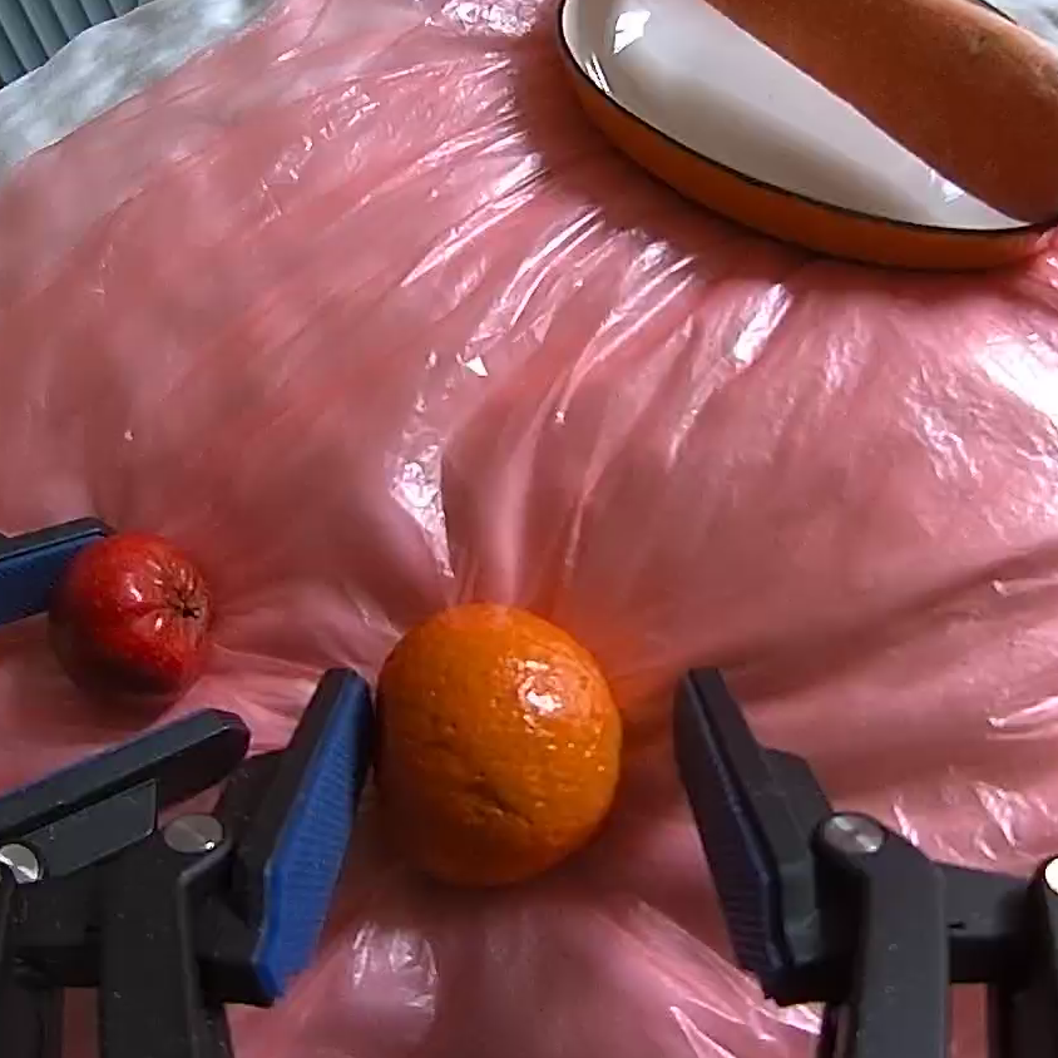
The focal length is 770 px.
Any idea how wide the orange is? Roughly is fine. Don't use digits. thirty-five millimetres
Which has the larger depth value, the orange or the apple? the apple
